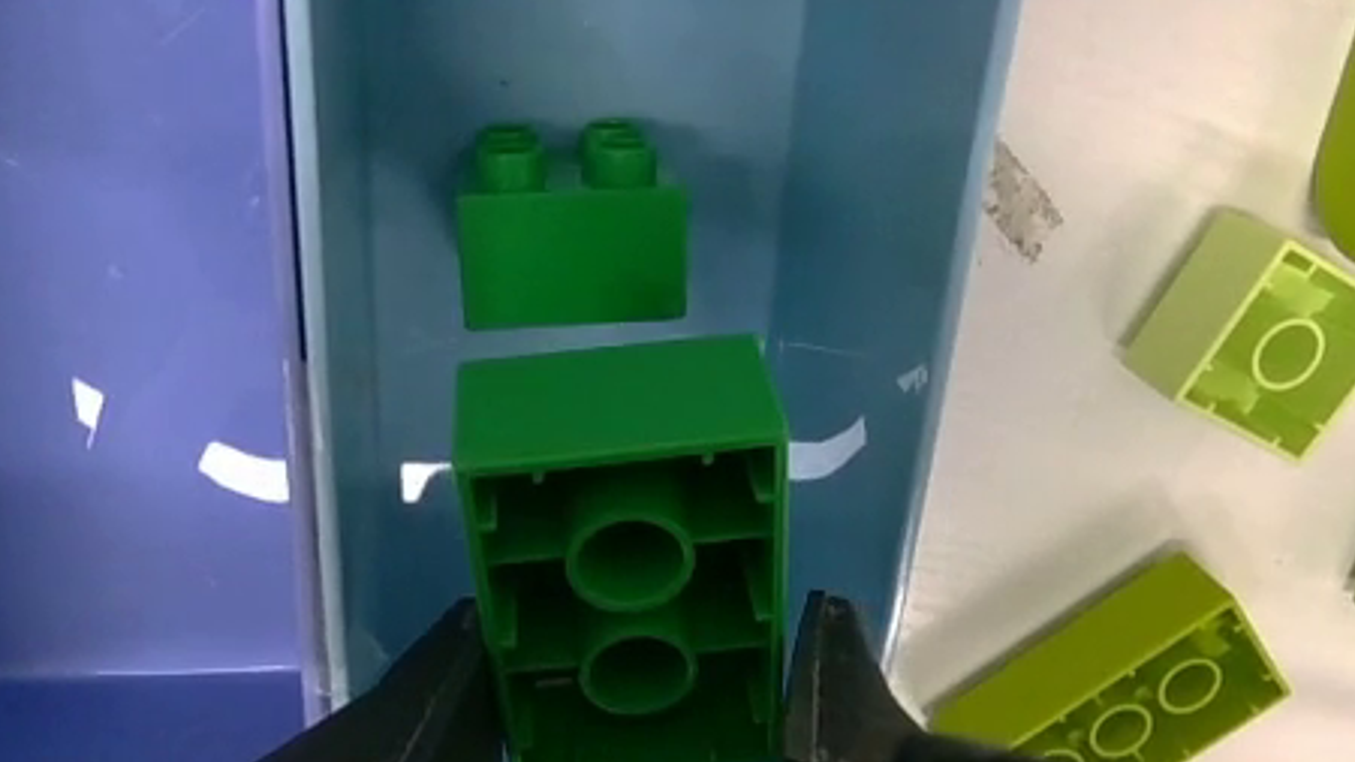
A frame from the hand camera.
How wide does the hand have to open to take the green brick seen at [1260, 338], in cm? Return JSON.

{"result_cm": 3.6}

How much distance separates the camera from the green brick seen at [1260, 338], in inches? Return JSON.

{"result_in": 7.9}

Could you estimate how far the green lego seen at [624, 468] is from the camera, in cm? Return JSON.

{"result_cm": 12.1}

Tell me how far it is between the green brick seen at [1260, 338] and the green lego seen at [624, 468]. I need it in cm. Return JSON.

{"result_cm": 13.8}

